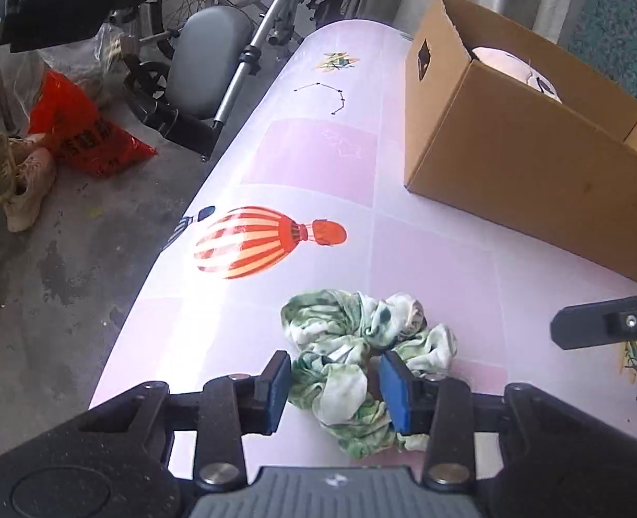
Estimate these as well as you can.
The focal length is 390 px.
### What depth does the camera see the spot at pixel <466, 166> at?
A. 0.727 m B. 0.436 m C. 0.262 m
C

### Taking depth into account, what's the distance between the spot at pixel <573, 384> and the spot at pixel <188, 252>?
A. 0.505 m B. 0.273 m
B

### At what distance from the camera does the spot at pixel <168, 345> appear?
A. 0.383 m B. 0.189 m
B

